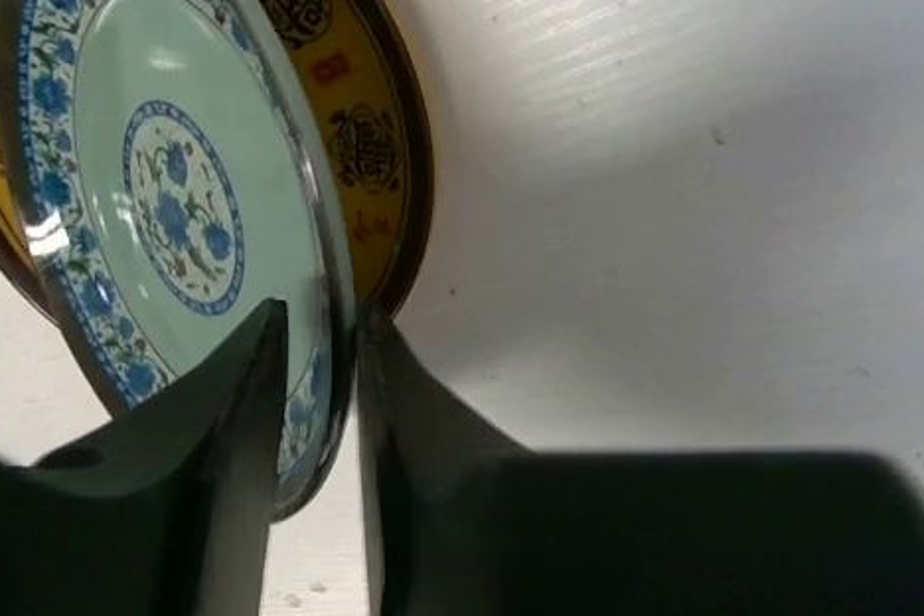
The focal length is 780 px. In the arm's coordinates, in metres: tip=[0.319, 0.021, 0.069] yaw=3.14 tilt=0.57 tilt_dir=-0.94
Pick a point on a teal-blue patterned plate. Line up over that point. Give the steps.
Teal-blue patterned plate: pixel (170, 180)
Going straight down, the gripper lands at: (324, 315)
Offset right in the image ≈ -0.055 m
Offset up in the image ≈ 0.008 m
Image right, in the arm's axes = (cos(yaw), sin(yaw)) = (cos(3.14), sin(3.14)) = (-1.000, 0.002)
Image up, in the arm's axes = (-sin(yaw), cos(yaw)) = (-0.002, -1.000)
Move = offset right * image right + offset up * image up = -0.055 * (-1.000, 0.002) + 0.008 * (-0.002, -1.000) = (0.055, -0.008) m
Goal = tip + move = (0.319, 0.021) + (0.055, -0.008) = (0.374, 0.013) m
Distance to move = sqrt(0.055^2 + (-0.008)^2) = 0.056 m
Lined up before moving (within 0.02 m)? 0.056 >= 0.02, so no
